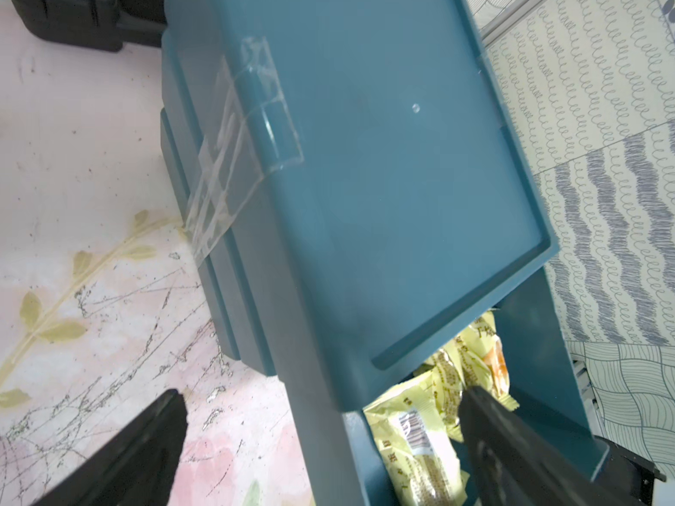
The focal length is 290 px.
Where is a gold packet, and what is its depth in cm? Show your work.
Pixel: (417, 453)
Edge pixels: (383, 459), (447, 437)
Span in the image = sqrt((447 - 383)**2 + (459 - 437)**2) = 68 px
True span ~ 4.0 cm
Distance = focal length * true span / span in the image = 290 * 4.0 / 68 = 17.1 cm
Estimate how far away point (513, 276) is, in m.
0.159
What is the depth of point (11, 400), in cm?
21.1
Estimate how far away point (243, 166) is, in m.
0.117
